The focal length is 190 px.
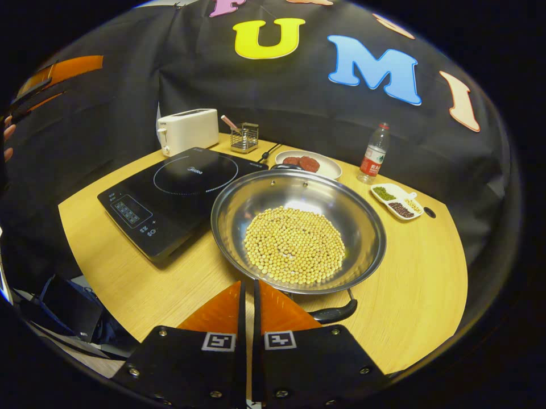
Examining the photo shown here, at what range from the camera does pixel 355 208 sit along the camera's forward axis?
310 millimetres

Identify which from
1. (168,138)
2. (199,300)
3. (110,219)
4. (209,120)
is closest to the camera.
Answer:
(199,300)

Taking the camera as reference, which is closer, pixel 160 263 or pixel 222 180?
pixel 160 263

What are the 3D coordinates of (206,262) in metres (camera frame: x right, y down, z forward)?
(-0.097, 0.100, 0.248)

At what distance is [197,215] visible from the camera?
265mm

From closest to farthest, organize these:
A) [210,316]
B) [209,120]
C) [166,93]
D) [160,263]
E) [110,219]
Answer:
[210,316]
[160,263]
[110,219]
[209,120]
[166,93]

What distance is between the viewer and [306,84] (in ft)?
1.770

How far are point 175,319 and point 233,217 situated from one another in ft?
0.645

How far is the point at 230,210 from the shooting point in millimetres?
280

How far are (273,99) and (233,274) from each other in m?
0.709

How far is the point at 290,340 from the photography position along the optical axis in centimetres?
6.2

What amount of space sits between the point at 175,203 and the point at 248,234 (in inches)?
5.53

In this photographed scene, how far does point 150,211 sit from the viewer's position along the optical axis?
25.2 cm

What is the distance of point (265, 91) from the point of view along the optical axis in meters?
0.611

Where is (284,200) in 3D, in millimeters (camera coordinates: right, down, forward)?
(23, -9, 354)

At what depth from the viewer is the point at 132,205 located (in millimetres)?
252

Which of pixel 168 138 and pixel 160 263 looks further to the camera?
pixel 168 138

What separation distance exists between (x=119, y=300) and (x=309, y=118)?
801mm

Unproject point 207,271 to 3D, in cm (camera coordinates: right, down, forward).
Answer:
(-9.2, 11.0, 23.5)

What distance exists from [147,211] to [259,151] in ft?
1.581

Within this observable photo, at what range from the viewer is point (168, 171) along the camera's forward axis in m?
0.361

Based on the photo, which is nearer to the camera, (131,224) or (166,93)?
(131,224)

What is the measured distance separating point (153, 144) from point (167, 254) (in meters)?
0.972
